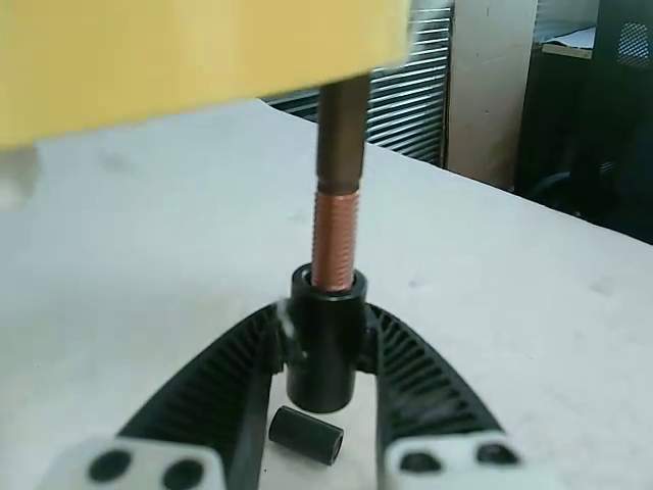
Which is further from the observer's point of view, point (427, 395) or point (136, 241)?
point (136, 241)

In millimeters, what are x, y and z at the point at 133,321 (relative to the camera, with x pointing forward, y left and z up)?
(311, 137, -51)

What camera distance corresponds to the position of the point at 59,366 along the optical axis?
274 millimetres

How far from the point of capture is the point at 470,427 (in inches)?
3.31

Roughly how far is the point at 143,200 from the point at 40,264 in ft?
0.415

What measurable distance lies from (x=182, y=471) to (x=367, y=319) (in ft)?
0.205

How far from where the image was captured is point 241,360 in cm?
10.5

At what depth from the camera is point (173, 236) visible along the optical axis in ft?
1.334

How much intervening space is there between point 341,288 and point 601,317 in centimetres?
29.0

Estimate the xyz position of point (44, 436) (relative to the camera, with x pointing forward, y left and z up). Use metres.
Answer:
(0.235, 0.150, -0.098)

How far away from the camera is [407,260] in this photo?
1.279 ft

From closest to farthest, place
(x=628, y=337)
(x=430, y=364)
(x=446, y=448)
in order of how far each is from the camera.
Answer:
1. (x=446, y=448)
2. (x=430, y=364)
3. (x=628, y=337)

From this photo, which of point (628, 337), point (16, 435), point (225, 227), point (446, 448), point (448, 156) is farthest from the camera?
point (448, 156)

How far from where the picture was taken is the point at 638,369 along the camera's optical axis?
0.958ft

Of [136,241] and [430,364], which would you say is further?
[136,241]

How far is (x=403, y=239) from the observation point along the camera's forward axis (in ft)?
1.376

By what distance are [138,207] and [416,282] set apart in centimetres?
27.9

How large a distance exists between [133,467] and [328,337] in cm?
5.6

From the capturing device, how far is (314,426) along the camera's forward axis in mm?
230

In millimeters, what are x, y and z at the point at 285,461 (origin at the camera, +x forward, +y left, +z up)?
(233, 26, -109)

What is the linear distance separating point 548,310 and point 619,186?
36.9 centimetres

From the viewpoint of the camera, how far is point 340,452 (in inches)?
9.39

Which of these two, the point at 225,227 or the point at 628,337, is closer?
the point at 628,337
